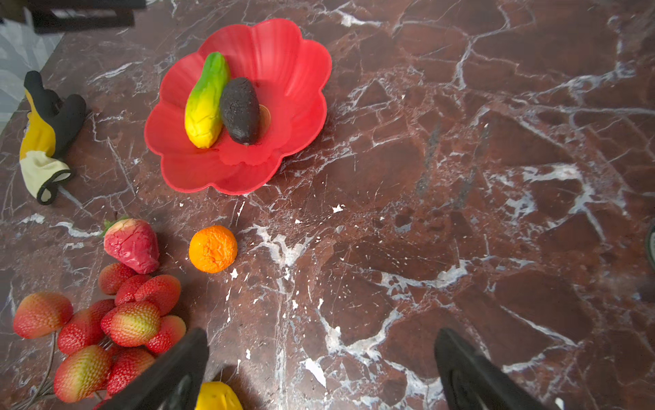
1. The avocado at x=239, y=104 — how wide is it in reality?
1.9 inches
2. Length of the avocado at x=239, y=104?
3.3 inches
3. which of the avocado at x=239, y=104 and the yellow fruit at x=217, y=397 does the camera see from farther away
the avocado
